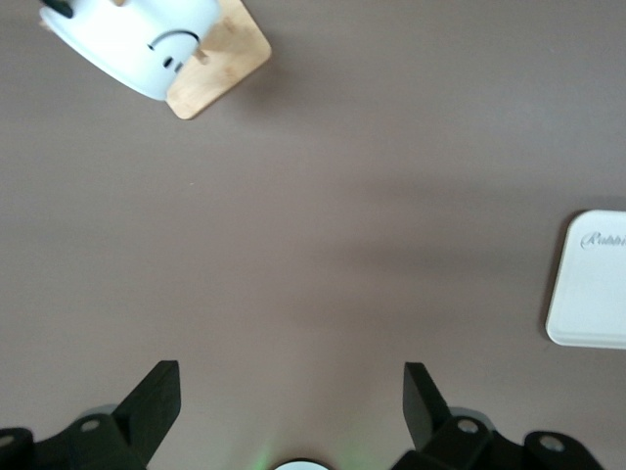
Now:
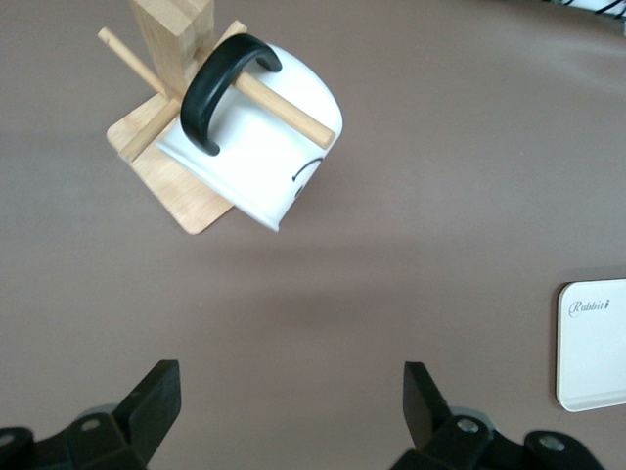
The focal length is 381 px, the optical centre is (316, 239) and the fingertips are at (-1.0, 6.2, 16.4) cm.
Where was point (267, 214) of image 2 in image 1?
[134, 82]
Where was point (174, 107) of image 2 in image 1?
out of view
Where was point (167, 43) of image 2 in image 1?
out of view
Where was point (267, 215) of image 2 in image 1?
[135, 84]
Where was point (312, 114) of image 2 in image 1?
out of view
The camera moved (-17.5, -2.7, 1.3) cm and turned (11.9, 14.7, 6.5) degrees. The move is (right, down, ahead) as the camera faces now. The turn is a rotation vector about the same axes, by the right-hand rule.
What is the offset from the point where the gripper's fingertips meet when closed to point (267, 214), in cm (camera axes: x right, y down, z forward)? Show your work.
Match in image 1: (134, 82)
Lens distortion: small
Without the rotation = (134, 82) rotated by (-11.9, -14.7, -6.5) degrees = (-4, 179)
Shift in x = -4 − 267 = -271 px
Pixels from centre = -4 − 316 = -320 px
Depth = (focal length × move right − pixels from centre × move ahead) / shift = (381 × (-17.5) − (-320) × 1.3) / (-271) = (-6667.5 − (-416)) / (-271) = -6251.5 / (-271) = 23.1 cm
Right of the camera = (x − centre x) × depth / focal length = (267 − 316) × 23.1 / 381 = -3.0 cm
Down from the camera = (y − centre y) × depth / focal length = (214 − 239) × 23.1 / 381 = -1.5 cm
Offset = (right, down, depth) − fingertips = (-3.0, -1.5, 23.1) − (-1.0, 6.2, 16.4) = (-2.0, -7.7, 6.7) cm
Would the fingertips close on that exact spot? no
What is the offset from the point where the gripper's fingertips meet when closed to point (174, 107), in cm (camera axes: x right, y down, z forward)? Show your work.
Match in image 1: out of view, so can't triangulate
Depth by eye ≈ 26.2 cm
Right of the camera = (x − centre x) × depth / focal length = (174 − 316) × 26.2 / 381 = -9.8 cm
Down from the camera = (y − centre y) × depth / focal length = (107 − 239) × 26.2 / 381 = -9.1 cm
Offset = (right, down, depth) − fingertips = (-9.8, -9.1, 26.2) − (-1.0, 6.2, 16.4) = (-8.8, -15.3, 9.8) cm
Would the fingertips close on that exact spot? no
